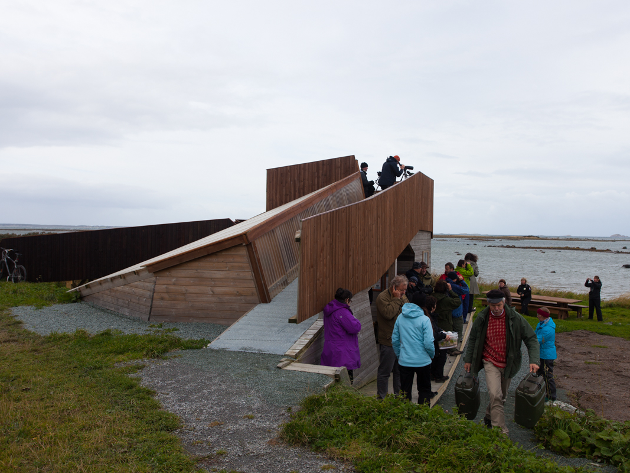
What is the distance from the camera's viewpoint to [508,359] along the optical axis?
15.3ft

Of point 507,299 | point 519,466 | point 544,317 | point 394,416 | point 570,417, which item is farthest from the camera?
point 507,299

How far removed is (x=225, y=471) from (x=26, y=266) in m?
15.0

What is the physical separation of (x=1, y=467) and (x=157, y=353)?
128 inches

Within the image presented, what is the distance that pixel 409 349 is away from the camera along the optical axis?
5003mm

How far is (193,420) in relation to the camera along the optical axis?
406 cm

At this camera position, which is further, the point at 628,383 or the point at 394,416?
the point at 628,383

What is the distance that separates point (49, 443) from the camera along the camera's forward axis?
11.4ft

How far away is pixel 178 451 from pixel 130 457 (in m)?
0.35

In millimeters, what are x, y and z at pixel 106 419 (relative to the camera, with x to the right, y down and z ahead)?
(-1856, 1631, 3929)

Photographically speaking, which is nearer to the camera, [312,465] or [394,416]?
[312,465]

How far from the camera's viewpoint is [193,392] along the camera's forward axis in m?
4.80

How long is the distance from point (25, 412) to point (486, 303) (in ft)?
50.7

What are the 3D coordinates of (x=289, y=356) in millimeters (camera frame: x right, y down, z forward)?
(-356, 1697, 6157)

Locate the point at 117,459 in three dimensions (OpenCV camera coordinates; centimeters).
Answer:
(-146, 165, 326)

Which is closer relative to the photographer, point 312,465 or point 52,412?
point 312,465

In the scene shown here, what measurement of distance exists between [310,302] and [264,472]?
11.9 feet

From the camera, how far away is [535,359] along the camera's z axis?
4486 millimetres

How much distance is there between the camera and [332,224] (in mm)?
7322

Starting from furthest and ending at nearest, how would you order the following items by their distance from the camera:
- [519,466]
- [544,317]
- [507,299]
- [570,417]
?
[507,299]
[544,317]
[570,417]
[519,466]

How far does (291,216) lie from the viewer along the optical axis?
988 centimetres

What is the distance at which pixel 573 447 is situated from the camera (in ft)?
14.2

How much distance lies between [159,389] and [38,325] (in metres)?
4.89
